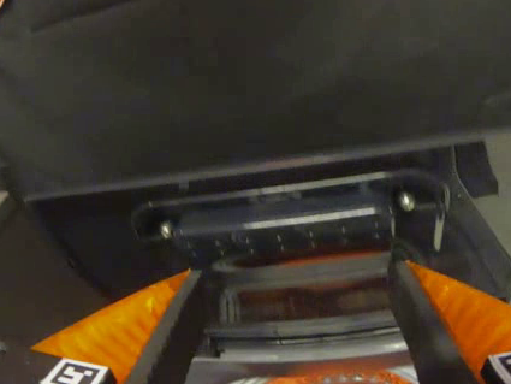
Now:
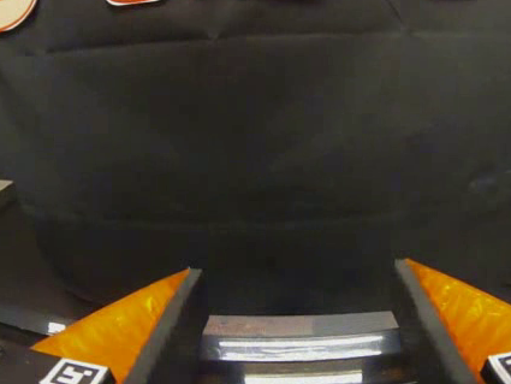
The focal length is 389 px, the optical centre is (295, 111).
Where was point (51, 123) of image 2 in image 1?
[54, 98]
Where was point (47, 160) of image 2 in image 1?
[60, 135]
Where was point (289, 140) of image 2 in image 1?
[293, 76]
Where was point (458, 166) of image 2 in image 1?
[473, 86]
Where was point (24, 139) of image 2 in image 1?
[33, 118]
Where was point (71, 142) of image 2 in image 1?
[78, 113]
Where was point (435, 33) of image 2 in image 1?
out of view
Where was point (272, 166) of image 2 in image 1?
[280, 105]
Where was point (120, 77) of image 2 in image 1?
[110, 41]
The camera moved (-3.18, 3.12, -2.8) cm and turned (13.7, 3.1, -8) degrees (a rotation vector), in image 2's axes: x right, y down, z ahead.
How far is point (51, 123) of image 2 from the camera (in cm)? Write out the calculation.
Same point in image 1: (54, 98)
Lens distortion: too large to triangulate
Estimated depth: about 68.2 cm
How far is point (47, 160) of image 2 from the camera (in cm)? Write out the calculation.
Same point in image 1: (60, 135)
Lens distortion: too large to triangulate
Estimated depth: about 70.5 cm
